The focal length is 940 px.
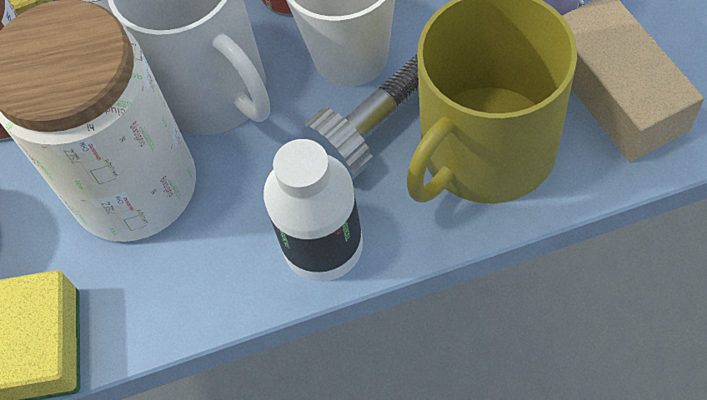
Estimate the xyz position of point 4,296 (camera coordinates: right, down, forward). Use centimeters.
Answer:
(-21.1, 5.8, 56.9)

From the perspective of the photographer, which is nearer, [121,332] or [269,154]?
[121,332]

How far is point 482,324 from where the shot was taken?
1.413m

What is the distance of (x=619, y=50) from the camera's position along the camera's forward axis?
1.982ft

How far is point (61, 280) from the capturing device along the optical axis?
57.3 cm

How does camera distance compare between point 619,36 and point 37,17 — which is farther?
point 619,36

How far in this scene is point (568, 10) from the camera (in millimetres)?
623

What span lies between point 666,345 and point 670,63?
871 millimetres

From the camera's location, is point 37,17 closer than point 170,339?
Yes

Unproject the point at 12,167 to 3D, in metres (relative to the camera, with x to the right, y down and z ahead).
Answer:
(-0.236, -0.023, 0.652)

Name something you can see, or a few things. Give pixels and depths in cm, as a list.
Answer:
- box [629, 80]: 59.3 cm
- jar [93, 119]: 50.1 cm

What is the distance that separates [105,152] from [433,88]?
7.32 inches

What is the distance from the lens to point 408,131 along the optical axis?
0.638 m

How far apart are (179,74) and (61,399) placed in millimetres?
211

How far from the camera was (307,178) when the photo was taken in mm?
505

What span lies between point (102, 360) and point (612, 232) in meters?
1.044

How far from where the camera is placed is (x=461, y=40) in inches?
23.24

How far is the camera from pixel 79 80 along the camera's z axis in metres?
0.495
